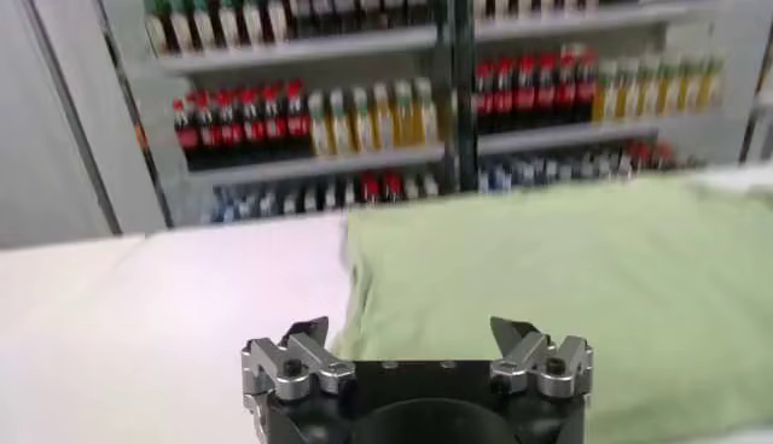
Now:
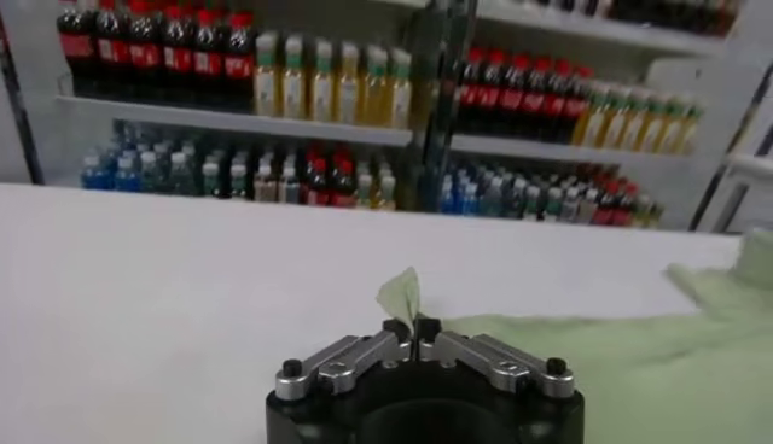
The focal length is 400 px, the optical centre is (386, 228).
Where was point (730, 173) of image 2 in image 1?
[761, 115]
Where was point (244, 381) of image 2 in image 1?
[335, 290]
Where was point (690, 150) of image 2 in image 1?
[718, 101]
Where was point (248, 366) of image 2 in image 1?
[336, 284]
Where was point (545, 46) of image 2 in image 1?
[553, 42]
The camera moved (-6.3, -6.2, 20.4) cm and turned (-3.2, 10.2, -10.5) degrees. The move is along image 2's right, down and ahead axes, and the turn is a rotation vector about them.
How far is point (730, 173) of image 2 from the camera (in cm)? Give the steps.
Match in image 1: (761, 115)
Lens distortion: small
With the camera's turn undone = (761, 115) rotated by (3.2, -10.2, 10.5) degrees = (662, 164)
Parallax in x = 662 - 730 = -68 px
Pixels from centre = 662 - 386 = 276 px
Depth = (focal length * move right - pixels from centre * move ahead) / parallax = (400 * (-6.3) - 276 * 20.4) / (-68) = (-2520 - 5630.4) / (-68) = -8150.4 / (-68) = 119.9 cm
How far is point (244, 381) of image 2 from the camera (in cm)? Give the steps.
Match in image 1: (335, 290)
Lens distortion: small
With the camera's turn undone = (335, 290) rotated by (3.2, -10.2, 10.5) degrees = (252, 252)
Parallax in y = 252 - 381 = -129 px
Pixels from centre = 252 - 228 = 24 px
Depth = (focal length * move down - pixels from centre * move ahead) / parallax = (400 * (-6.2) - 24 * 20.4) / (-129) = (-2480 - 489.6) / (-129) = -2969.6 / (-129) = 23.0 cm
